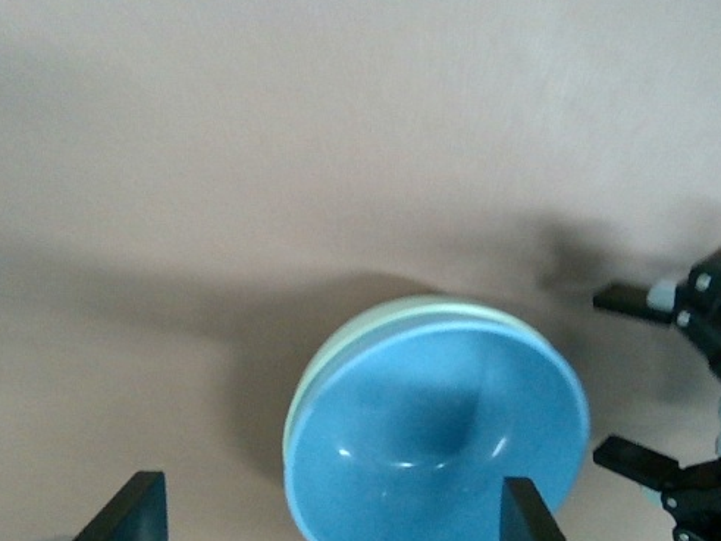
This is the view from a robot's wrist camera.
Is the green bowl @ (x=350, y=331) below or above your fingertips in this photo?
Above.
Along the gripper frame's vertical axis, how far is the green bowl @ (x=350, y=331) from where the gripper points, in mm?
37 millimetres up.
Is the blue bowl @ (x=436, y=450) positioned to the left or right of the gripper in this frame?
Right.
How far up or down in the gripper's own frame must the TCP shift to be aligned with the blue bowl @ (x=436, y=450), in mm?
35 millimetres down.
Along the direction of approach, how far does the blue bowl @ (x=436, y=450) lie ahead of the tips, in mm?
138 millimetres.
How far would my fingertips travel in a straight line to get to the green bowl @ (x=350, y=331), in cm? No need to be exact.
10 centimetres.
